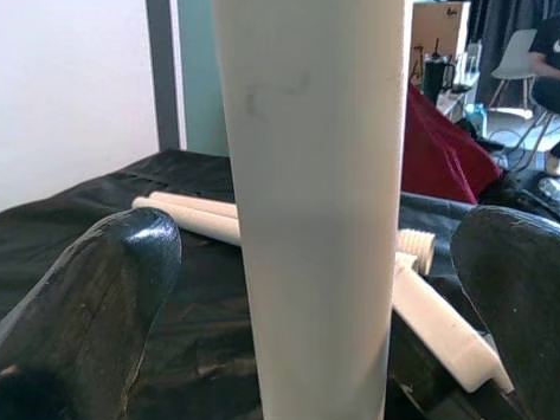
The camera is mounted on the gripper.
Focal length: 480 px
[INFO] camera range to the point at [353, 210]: 0.084 meters.
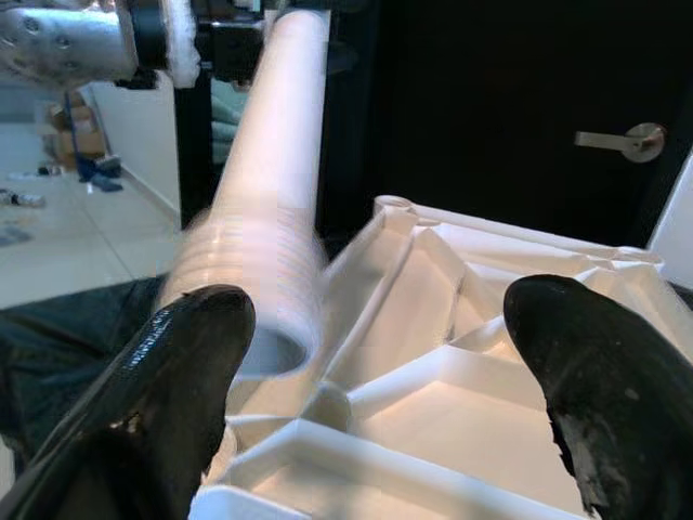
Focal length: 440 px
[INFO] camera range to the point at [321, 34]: 0.262 meters.
